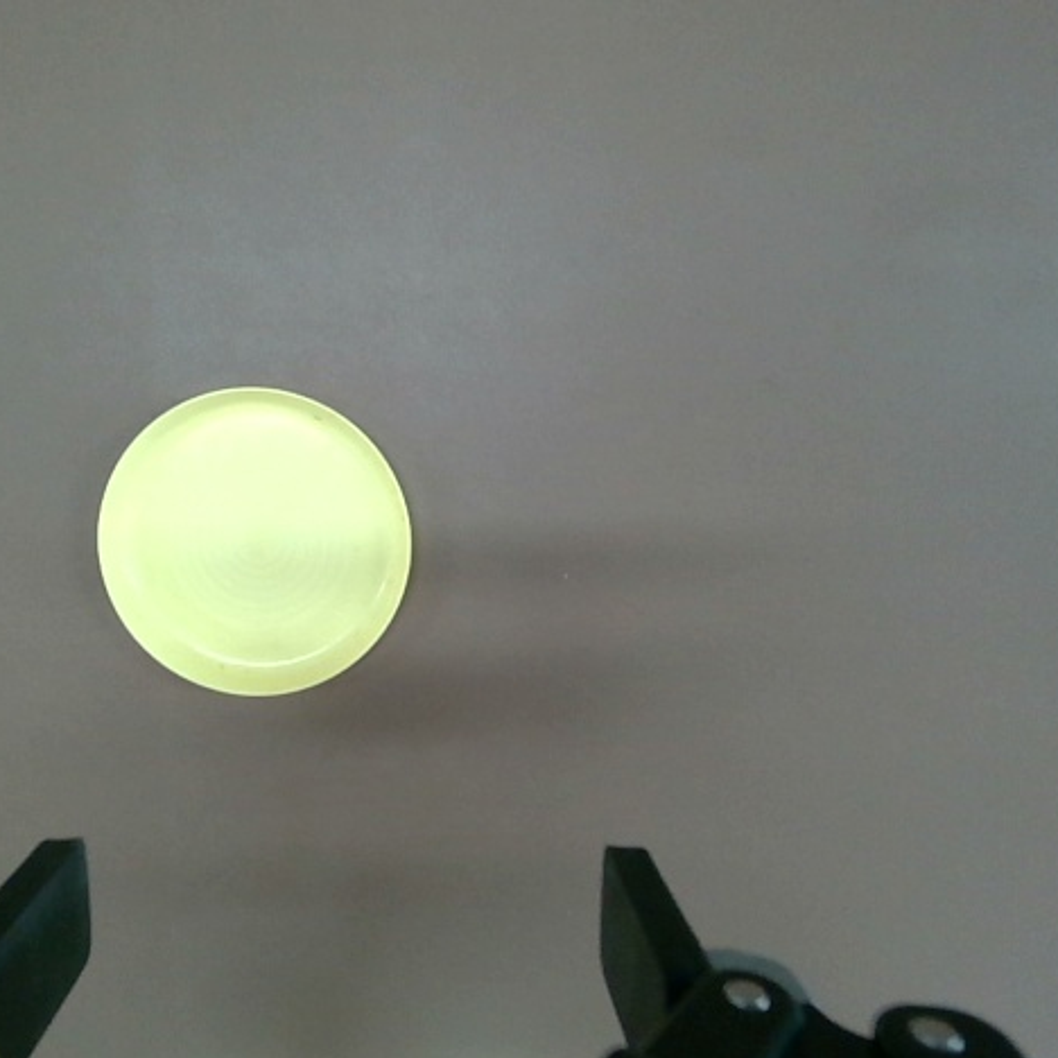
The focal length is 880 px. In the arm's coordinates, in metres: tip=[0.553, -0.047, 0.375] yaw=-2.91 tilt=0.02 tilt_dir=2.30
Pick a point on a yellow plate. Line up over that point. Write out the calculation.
Yellow plate: pixel (252, 518)
Spot straight below the gripper: (380, 562)
Error right in the image ≈ -0.078 m
Error up in the image ≈ 0.028 m
Image right, in the arm's axes = (cos(yaw), sin(yaw)) = (cos(-2.91), sin(-2.91)) = (-0.973, -0.230)
Image up, in the arm's axes = (-sin(yaw), cos(yaw)) = (0.230, -0.973)
Move = error right × image right + error up × image up = -0.078 × (-0.973, -0.230) + 0.028 × (0.230, -0.973) = (0.082, -0.009) m
Goal = tip + move = (0.553, -0.047) + (0.082, -0.009) = (0.635, -0.056) m
Length of the move = √(0.082² + (-0.009)²) = 0.082 m
Lined up before moving (within 0.02 m)? 0.082 ≥ 0.02, so no
